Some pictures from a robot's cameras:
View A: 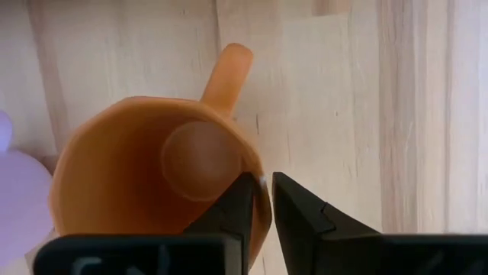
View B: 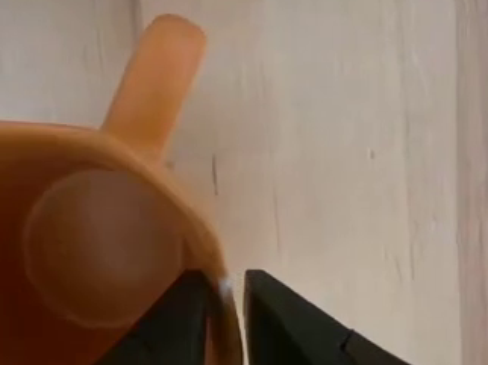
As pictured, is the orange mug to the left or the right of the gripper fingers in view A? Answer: left
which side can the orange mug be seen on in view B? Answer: left
